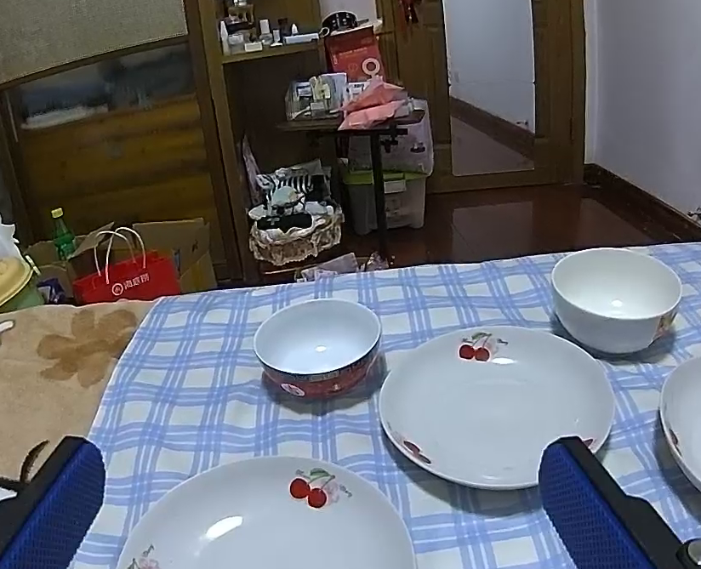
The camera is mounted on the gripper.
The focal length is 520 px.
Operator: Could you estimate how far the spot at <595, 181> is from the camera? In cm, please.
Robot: about 212 cm
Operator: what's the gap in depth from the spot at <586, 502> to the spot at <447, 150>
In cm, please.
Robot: about 196 cm
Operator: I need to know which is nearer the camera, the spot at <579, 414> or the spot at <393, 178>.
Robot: the spot at <579, 414>
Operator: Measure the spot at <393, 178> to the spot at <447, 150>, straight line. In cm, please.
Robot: about 49 cm
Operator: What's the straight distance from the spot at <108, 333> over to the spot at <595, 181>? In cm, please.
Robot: about 214 cm
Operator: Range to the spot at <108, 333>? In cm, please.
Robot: about 55 cm
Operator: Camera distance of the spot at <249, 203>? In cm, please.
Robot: about 152 cm
